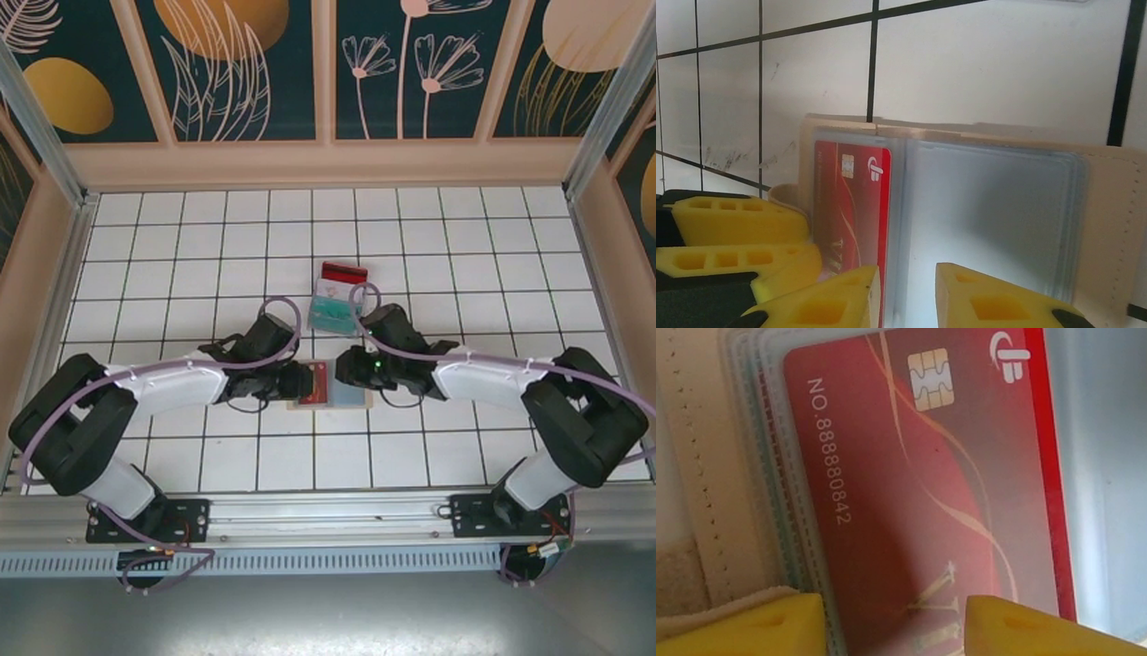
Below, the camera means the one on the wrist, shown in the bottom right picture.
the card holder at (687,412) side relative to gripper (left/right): Left.
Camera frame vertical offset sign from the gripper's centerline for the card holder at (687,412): Up.
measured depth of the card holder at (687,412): 3.4 inches.
